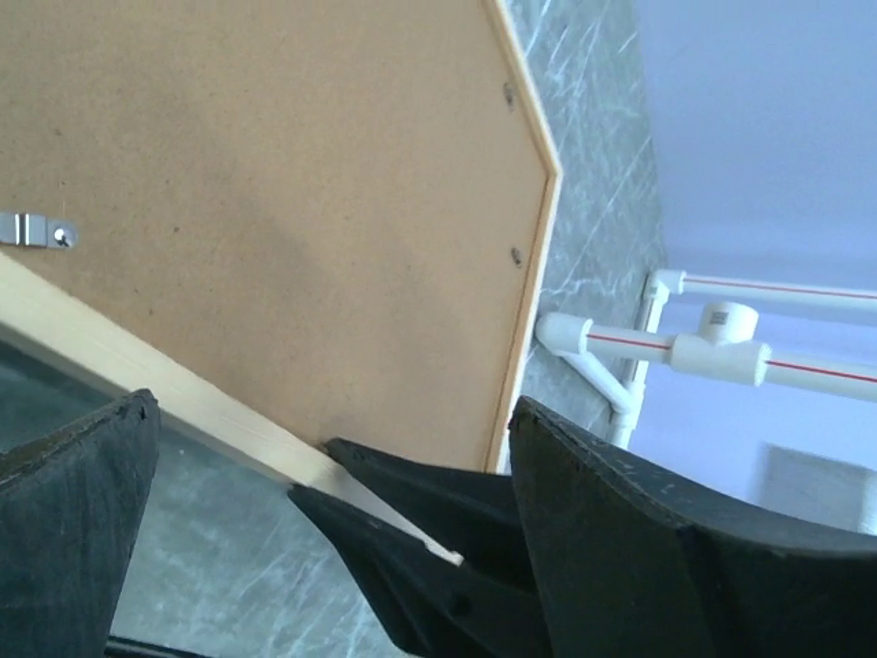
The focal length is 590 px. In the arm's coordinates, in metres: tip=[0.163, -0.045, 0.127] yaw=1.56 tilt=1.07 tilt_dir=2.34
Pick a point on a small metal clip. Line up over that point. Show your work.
Small metal clip: pixel (22, 229)
Spot straight below the gripper: (190, 361)
Offset right in the image: about -0.038 m
Offset up in the image: about 0.042 m
Image right, in the arm's axes = (cos(yaw), sin(yaw)) = (cos(1.56), sin(1.56)) = (0.011, 1.000)
Image up, in the arm's axes = (-sin(yaw), cos(yaw)) = (-1.000, 0.011)
Move = offset right * image right + offset up * image up = -0.038 * (0.011, 1.000) + 0.042 * (-1.000, 0.011) = (-0.042, -0.038) m
Goal = tip + move = (0.163, -0.045) + (-0.042, -0.038) = (0.121, -0.083) m
Length of the move = sqrt((-0.042)^2 + (-0.038)^2) = 0.057 m
Lined up already (within 0.02 m)? 0.057 >= 0.02, so no
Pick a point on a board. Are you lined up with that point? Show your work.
Board: pixel (288, 154)
Spot straight below the gripper: (190, 361)
Offset right in the image: about 0.070 m
Offset up in the image: about 0.068 m
Image right, in the arm's axes = (cos(yaw), sin(yaw)) = (cos(1.56), sin(1.56)) = (0.011, 1.000)
Image up, in the arm's axes = (-sin(yaw), cos(yaw)) = (-1.000, 0.011)
Move = offset right * image right + offset up * image up = 0.070 * (0.011, 1.000) + 0.068 * (-1.000, 0.011) = (-0.067, 0.071) m
Goal = tip + move = (0.163, -0.045) + (-0.067, 0.071) = (0.096, 0.026) m
Length of the move = sqrt((-0.067)^2 + 0.071^2) = 0.098 m
Lined up (within 0.02 m)? 0.098 >= 0.02, so no
